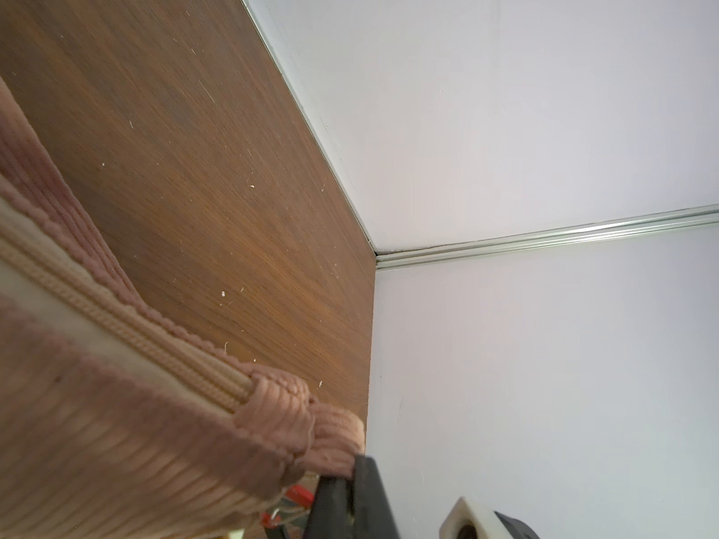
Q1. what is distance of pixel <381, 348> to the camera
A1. About 732 millimetres

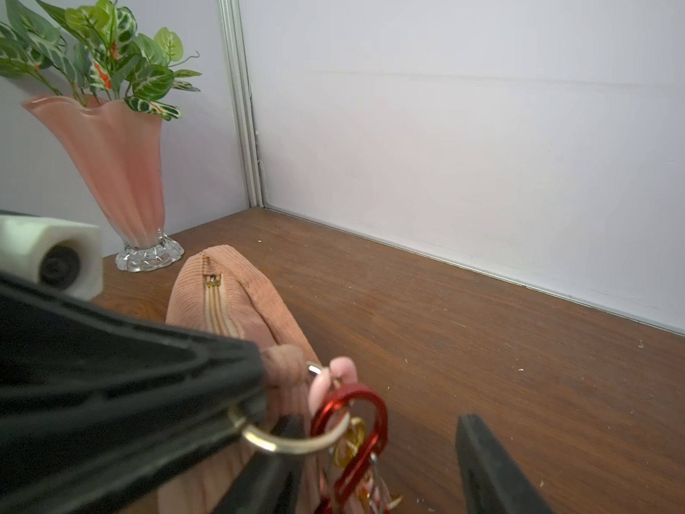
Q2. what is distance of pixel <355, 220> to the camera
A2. About 666 millimetres

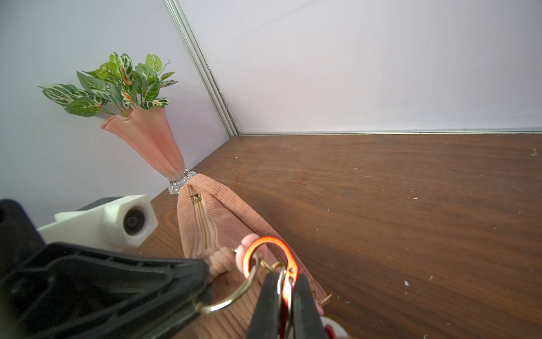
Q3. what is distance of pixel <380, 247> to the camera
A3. About 262 millimetres

